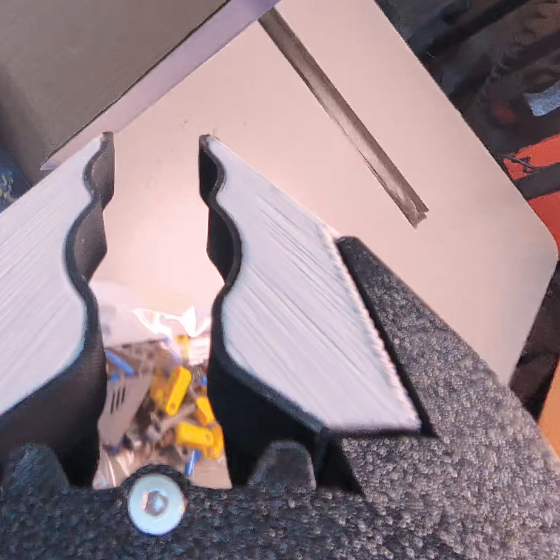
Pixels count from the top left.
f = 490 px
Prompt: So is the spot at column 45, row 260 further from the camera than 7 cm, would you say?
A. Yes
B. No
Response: A

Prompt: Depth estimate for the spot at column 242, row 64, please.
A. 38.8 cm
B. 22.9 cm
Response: A

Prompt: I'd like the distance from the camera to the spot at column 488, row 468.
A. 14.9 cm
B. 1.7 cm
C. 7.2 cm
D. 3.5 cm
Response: C

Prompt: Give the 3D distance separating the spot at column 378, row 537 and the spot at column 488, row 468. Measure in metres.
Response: 0.020 m

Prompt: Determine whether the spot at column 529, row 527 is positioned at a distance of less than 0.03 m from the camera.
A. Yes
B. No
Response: B

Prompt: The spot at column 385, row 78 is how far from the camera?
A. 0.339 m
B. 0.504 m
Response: B

